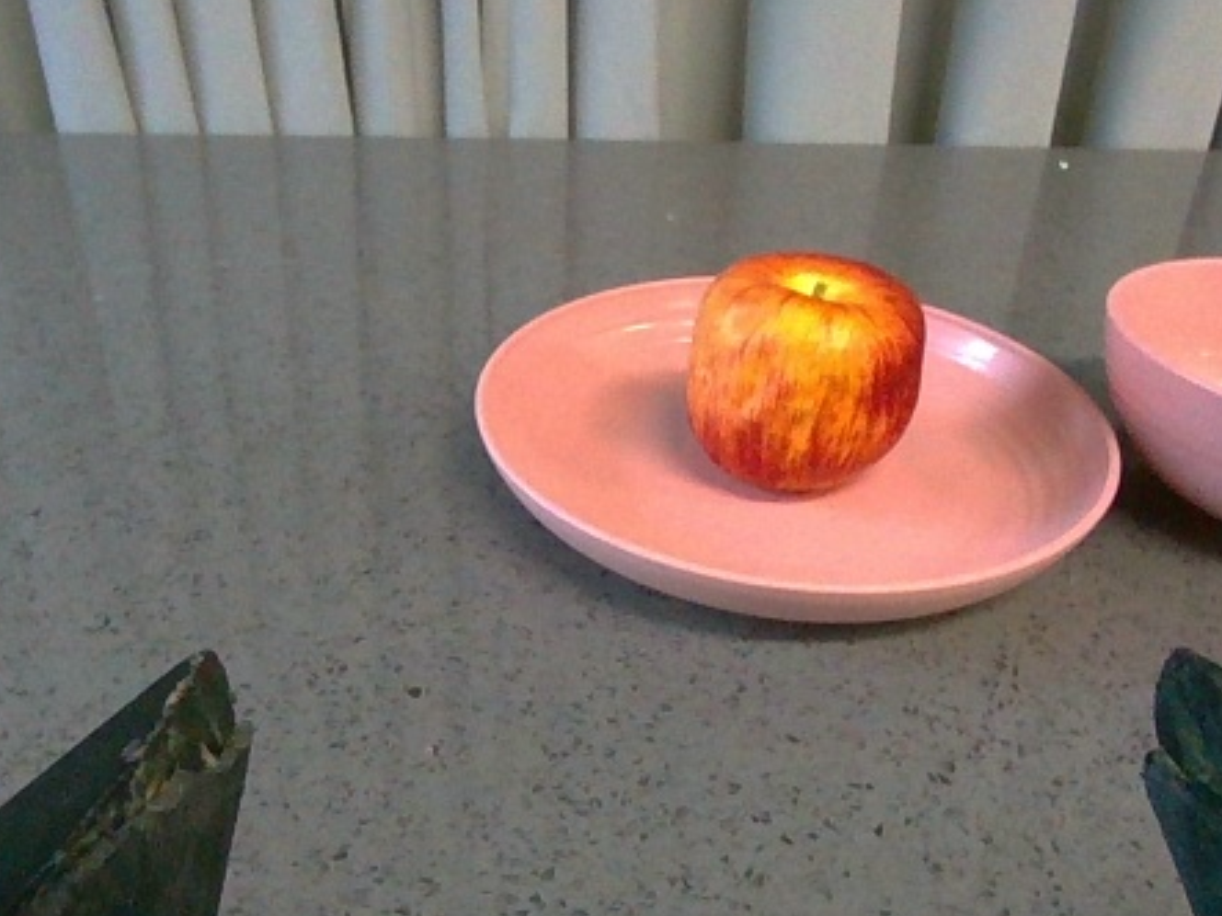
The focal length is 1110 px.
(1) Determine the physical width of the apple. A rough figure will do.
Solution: About 65 millimetres, judging by the image.
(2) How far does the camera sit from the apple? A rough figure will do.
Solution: Depth: 298 millimetres.
